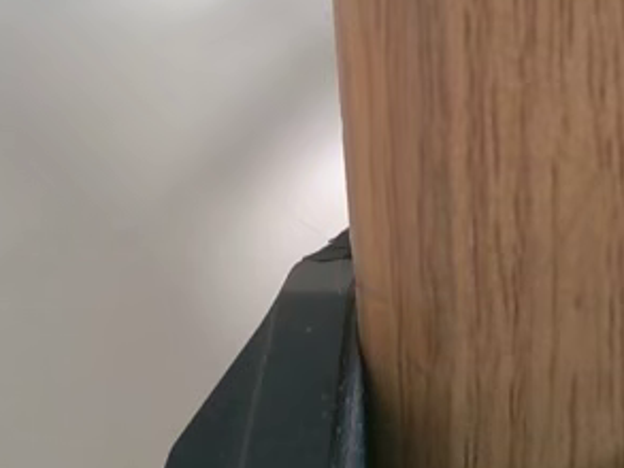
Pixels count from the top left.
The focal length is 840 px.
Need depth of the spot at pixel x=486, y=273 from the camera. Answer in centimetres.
It's 6.1 centimetres away.
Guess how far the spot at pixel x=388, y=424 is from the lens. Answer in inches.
Depth: 2.7 inches.
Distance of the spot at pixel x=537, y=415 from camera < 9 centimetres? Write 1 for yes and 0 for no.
1
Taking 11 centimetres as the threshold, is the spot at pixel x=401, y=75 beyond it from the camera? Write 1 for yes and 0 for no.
0
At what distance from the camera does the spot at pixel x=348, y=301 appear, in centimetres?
Around 7.5 centimetres.
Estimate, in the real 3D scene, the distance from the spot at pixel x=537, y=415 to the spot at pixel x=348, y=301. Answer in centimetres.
roughly 1.9 centimetres
